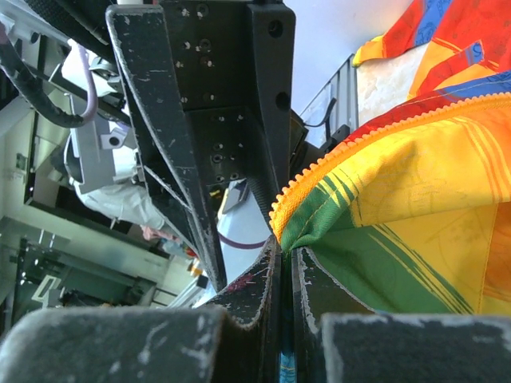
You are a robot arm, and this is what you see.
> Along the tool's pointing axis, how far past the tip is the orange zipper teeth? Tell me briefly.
The orange zipper teeth is 5.5 centimeters ahead.
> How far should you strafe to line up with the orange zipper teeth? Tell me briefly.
From here, 9.3 centimeters to the right.
